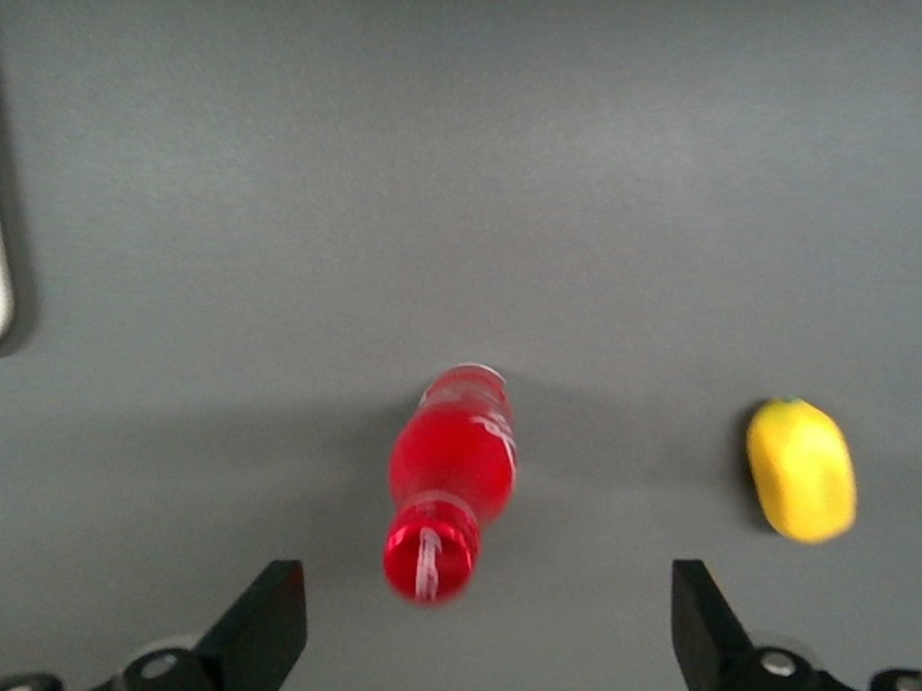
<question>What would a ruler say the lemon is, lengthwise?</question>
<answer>approximately 3.1 in</answer>
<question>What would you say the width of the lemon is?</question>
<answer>approximately 2.0 in</answer>
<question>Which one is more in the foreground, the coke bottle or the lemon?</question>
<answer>the coke bottle</answer>
